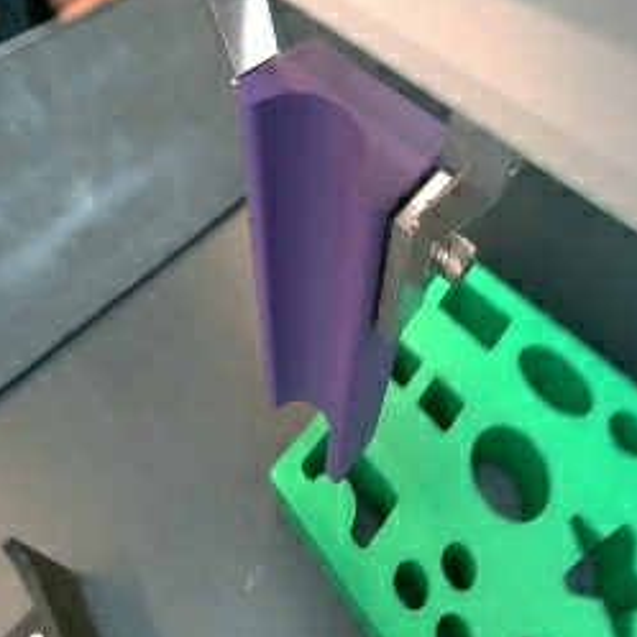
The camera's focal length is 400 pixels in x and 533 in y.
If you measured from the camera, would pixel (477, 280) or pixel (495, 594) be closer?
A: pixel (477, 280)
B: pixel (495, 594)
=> B: pixel (495, 594)
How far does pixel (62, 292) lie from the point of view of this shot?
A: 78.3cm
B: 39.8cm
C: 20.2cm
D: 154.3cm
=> B: 39.8cm
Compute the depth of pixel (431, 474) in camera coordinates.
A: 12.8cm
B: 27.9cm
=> B: 27.9cm
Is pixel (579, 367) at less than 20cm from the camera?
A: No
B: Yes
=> A: No
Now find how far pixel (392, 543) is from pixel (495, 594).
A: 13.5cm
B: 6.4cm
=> B: 6.4cm
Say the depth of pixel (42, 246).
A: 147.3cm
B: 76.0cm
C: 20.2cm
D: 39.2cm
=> D: 39.2cm
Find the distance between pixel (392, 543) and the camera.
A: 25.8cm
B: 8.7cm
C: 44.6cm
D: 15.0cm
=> A: 25.8cm
